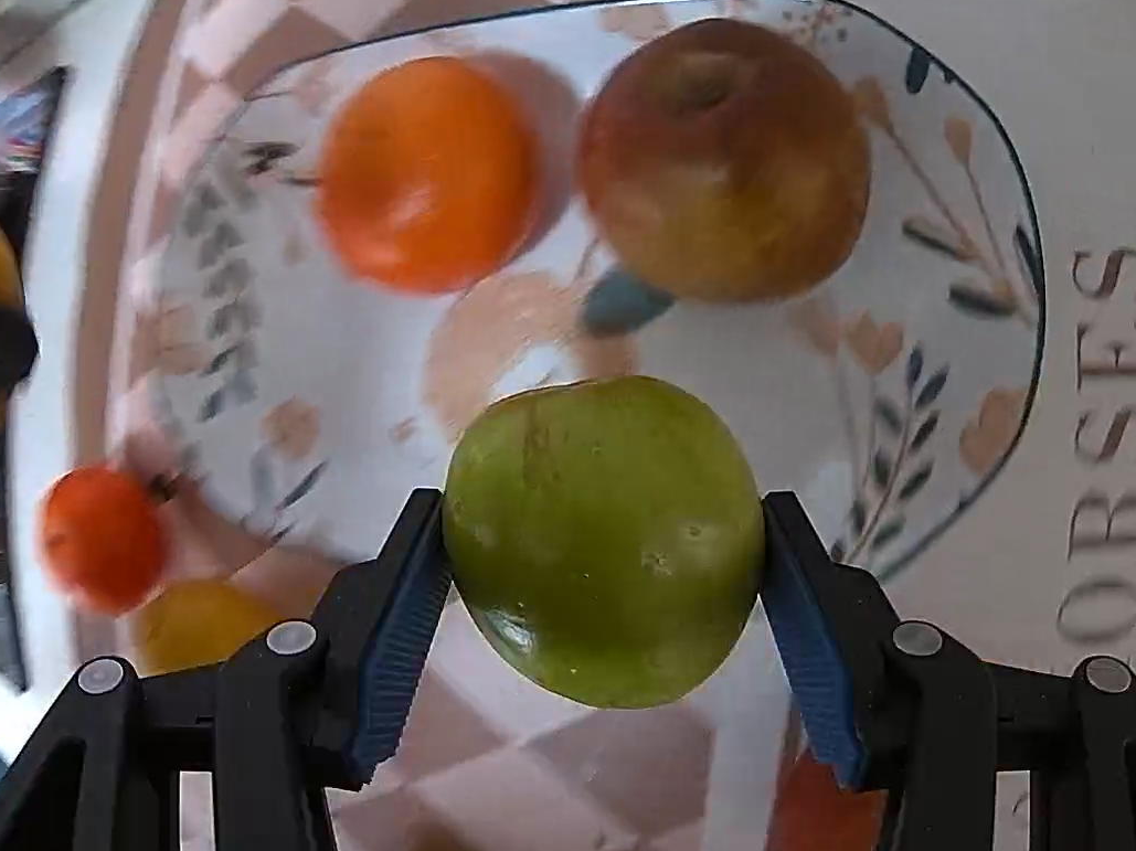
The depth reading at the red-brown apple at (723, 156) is 0.123 meters.
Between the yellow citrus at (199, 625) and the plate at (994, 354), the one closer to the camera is the plate.
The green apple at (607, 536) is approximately 0.050 meters in width.
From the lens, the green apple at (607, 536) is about 0.095 meters away.
